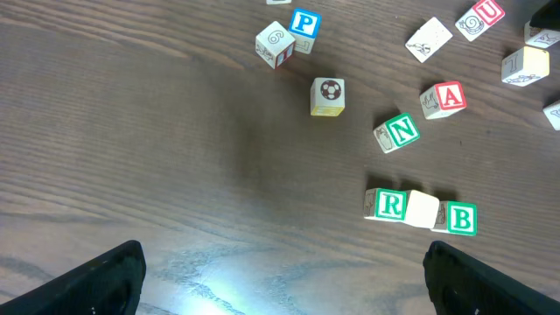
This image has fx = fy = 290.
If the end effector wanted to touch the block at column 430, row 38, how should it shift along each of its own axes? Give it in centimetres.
16.2 to the right, 5.4 up and 26.2 forward
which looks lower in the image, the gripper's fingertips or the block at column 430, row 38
The gripper's fingertips
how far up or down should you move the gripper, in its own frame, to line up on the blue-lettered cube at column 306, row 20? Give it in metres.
0.071 up
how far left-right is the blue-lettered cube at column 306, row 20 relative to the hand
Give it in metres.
0.026 to the right
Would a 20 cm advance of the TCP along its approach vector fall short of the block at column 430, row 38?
Yes
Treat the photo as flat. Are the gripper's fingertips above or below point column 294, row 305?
Above
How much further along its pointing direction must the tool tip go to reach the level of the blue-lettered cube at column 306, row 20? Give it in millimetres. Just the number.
258
